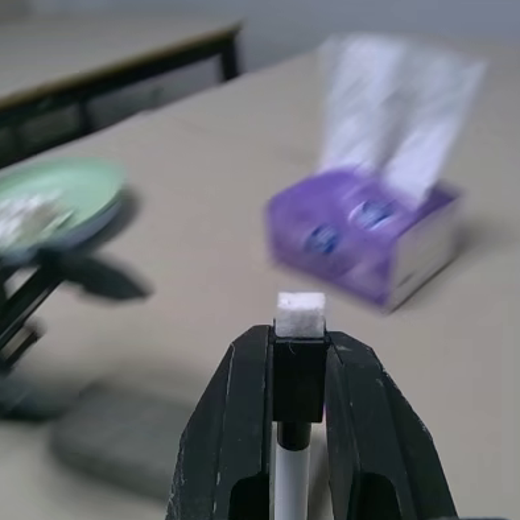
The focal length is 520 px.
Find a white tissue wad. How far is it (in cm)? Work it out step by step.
Position in the image: (399, 94)
Edge pixels: (326, 87), (454, 137)
Apparent size = √((454 − 326)² + (137 − 87)²) = 137 px
True size ≈ 10.2 cm
Depth = focal length × true size ÷ apparent size = 520 × 10.2 ÷ 137 = 38.7 cm
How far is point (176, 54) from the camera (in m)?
1.414
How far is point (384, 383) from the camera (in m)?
0.104
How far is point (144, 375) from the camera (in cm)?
37.1
